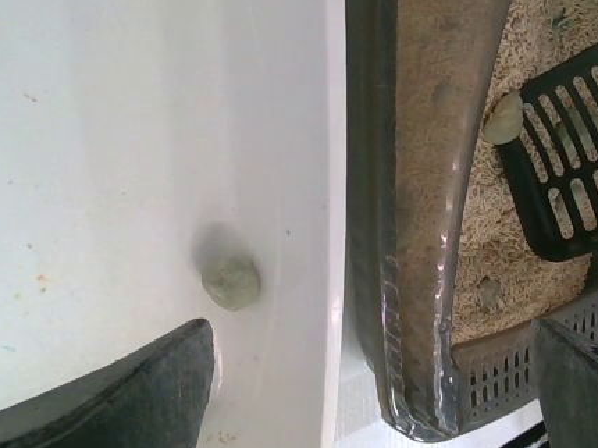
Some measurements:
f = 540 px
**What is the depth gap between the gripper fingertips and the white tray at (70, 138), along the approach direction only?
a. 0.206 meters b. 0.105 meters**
b

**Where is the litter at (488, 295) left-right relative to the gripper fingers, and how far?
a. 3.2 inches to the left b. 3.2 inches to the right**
b

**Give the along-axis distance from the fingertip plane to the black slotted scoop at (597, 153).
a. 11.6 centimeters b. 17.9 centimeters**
b

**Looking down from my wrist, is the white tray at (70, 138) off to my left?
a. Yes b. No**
a

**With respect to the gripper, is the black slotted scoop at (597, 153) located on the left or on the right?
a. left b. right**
b

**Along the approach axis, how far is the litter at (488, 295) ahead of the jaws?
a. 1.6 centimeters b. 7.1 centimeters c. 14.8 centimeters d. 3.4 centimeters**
c

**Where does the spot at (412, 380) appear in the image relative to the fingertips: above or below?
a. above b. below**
b

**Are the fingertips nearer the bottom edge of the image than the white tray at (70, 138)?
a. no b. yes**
b

